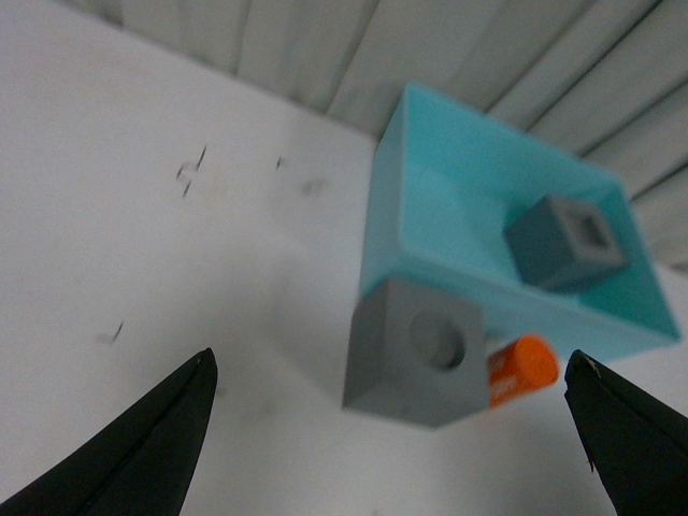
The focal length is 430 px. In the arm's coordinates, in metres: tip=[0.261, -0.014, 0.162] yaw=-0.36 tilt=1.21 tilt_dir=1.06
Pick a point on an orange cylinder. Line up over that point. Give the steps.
Orange cylinder: at (524, 368)
Where the gripper would land: (206, 509)
Offset right in the picture ~ 0.217 m
Offset up in the picture ~ 0.102 m
Picture right, in the arm's axes = (cos(yaw), sin(yaw)) = (cos(-0.36), sin(-0.36)) = (0.936, -0.352)
Picture up, in the arm's axes = (-sin(yaw), cos(yaw)) = (0.352, 0.936)
Move = offset right * picture right + offset up * picture up = 0.217 * (0.936, -0.352) + 0.102 * (0.352, 0.936) = (0.239, 0.019) m
Goal = tip + move = (0.261, -0.014) + (0.239, 0.019) = (0.500, 0.005) m
Length of the move = sqrt(0.239**2 + 0.019**2) = 0.240 m
Lined up already (within 0.02 m)? 0.240 >= 0.02, so no
